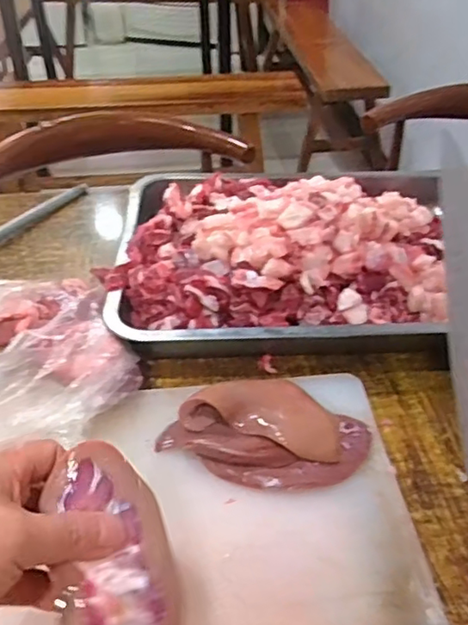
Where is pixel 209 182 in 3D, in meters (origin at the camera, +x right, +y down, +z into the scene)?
(-0.025, -0.136, 0.640)

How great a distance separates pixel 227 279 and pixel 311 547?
239 mm

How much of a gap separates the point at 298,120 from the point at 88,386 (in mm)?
2399

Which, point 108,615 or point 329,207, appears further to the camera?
point 329,207

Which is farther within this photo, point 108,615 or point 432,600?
point 432,600

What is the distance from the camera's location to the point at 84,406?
1.429ft

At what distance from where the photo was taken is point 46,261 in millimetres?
659

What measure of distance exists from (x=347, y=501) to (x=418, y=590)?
7.5cm

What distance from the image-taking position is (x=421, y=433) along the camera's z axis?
0.463 metres

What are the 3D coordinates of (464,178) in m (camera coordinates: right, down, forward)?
(0.124, -0.072, 0.321)

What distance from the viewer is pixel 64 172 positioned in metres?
2.437

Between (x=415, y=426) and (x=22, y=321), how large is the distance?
34.8 cm

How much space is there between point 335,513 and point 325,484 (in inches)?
0.90

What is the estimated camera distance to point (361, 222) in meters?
0.536

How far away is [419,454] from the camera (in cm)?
44.9

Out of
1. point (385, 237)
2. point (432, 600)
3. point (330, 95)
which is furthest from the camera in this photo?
point (330, 95)

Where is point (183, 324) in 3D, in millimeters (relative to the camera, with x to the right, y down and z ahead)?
(-43, 10, 514)

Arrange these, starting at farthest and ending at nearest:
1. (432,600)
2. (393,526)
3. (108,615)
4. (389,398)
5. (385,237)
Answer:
1. (385,237)
2. (389,398)
3. (393,526)
4. (432,600)
5. (108,615)

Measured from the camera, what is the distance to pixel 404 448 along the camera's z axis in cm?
45.5

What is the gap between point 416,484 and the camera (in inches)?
16.88

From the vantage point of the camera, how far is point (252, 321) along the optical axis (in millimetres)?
509

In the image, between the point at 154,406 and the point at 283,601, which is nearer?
the point at 283,601

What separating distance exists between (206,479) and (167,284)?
0.599 feet
